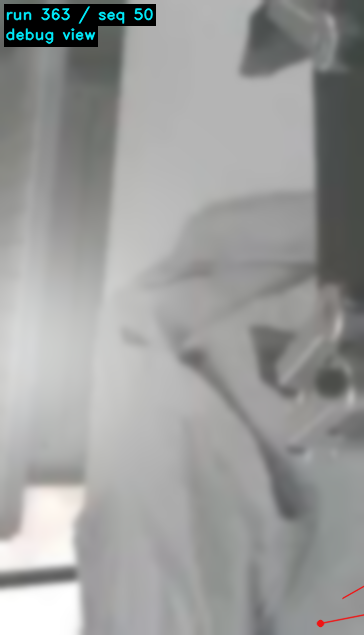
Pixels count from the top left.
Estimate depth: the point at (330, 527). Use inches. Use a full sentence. In this image, the depth of the point at (330, 527) is roughly 11.0 inches.
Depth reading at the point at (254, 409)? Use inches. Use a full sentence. The point at (254, 409) sits 13.0 inches from the camera.
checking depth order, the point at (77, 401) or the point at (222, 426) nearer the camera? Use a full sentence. Comparing the point at (77, 401) with the point at (222, 426), the nearer to the camera is the point at (222, 426).
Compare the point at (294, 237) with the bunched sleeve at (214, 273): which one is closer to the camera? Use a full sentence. Of the bunched sleeve at (214, 273) and the point at (294, 237), the one nearer the lens is the point at (294, 237).
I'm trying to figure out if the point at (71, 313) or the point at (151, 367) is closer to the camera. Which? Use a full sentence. Checking the point at (71, 313) against the point at (151, 367), the one with less depth is the point at (151, 367).
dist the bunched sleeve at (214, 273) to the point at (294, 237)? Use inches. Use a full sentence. A string stretched from the bunched sleeve at (214, 273) to the point at (294, 237) would measure 2.9 inches.
